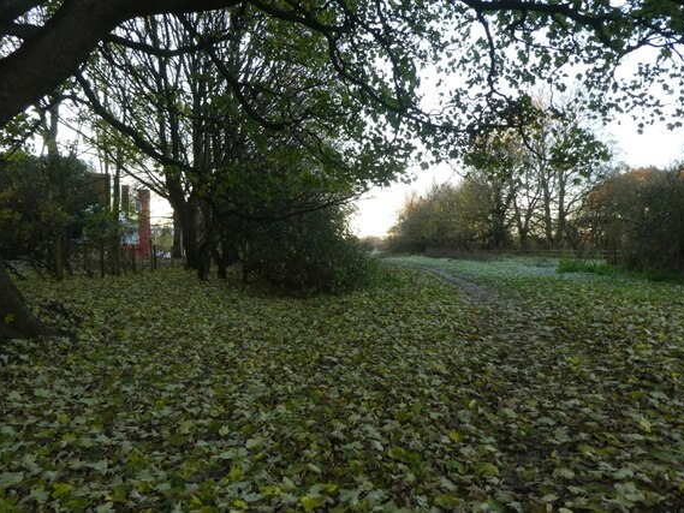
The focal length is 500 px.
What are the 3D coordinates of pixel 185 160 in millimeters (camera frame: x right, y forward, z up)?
(-5464, 17473, 3364)

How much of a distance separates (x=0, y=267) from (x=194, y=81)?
10.8m

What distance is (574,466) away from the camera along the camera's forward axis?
12.8ft

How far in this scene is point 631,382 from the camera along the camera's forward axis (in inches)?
228

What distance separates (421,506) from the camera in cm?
335

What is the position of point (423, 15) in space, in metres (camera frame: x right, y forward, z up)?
(1.50, 9.16, 4.44)

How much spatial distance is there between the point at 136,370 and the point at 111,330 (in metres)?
2.15

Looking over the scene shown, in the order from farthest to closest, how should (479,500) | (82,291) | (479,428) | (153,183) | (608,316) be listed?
1. (153,183)
2. (82,291)
3. (608,316)
4. (479,428)
5. (479,500)

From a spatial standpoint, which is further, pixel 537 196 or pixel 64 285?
pixel 537 196

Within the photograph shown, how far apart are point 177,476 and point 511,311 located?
362 inches

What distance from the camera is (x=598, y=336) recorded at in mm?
8024

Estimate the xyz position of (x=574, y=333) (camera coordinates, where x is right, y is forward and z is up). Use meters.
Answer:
(3.96, 8.49, -1.31)

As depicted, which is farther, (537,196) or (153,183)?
(537,196)

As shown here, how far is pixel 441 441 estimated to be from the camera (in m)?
4.49

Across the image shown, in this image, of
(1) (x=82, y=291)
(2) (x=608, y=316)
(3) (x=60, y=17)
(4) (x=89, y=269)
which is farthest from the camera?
(4) (x=89, y=269)

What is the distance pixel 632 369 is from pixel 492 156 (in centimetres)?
423

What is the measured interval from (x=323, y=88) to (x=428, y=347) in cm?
831

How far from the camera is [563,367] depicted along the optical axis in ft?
21.9

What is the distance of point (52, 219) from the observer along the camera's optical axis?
13.6 metres

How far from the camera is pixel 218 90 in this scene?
1427 centimetres

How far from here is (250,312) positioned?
11430mm

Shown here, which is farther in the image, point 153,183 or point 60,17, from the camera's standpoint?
point 153,183

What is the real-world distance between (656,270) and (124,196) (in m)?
25.5
